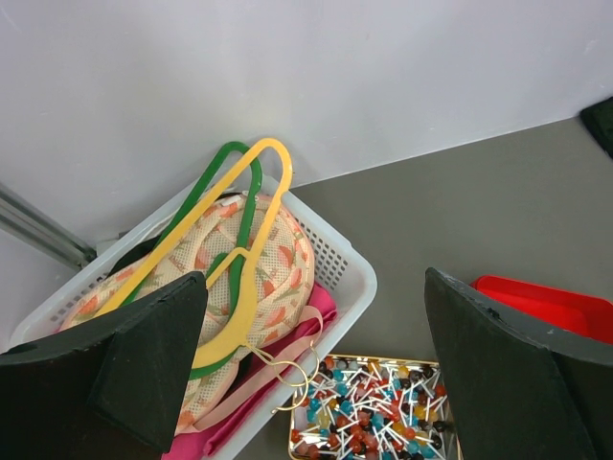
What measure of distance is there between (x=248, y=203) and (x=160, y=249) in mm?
109

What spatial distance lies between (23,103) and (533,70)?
613 mm

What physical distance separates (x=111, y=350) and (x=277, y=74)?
0.367 meters

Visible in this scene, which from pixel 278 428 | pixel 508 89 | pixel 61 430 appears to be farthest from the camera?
pixel 508 89

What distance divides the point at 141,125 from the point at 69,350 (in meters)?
0.377

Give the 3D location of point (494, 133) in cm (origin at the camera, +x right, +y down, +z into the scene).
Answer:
(31.9, -16.8, 64.6)

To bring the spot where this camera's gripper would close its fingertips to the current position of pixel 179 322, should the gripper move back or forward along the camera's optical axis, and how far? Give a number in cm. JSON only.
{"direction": "back", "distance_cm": 2.9}

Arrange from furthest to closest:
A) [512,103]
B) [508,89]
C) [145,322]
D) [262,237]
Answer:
[512,103] > [508,89] > [262,237] > [145,322]

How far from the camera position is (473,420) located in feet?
0.337

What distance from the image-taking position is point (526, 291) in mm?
506

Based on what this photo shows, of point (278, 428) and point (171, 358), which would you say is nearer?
point (171, 358)

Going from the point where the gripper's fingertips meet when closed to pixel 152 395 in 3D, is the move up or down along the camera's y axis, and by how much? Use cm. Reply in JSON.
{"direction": "down", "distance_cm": 2.6}

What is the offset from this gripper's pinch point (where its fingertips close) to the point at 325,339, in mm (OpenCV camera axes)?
(14, 98, 253)

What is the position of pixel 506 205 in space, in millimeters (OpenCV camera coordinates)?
(312, -40, 596)

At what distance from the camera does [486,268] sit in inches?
21.67

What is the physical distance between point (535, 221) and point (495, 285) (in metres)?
0.155

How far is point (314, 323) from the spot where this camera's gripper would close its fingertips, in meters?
0.297

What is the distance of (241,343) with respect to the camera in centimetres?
38.2

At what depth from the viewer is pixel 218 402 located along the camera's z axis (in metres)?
0.409

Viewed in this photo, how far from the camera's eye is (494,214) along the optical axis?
58.9 centimetres

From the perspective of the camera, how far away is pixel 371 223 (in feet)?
1.899

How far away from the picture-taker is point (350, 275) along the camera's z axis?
0.458m

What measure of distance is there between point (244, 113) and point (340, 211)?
0.225 metres

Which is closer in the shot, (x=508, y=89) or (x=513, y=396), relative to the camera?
(x=513, y=396)

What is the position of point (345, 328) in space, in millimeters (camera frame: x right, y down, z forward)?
(37, 107, 409)

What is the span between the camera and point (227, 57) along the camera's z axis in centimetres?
35.9

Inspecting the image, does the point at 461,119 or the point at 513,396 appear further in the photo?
the point at 461,119
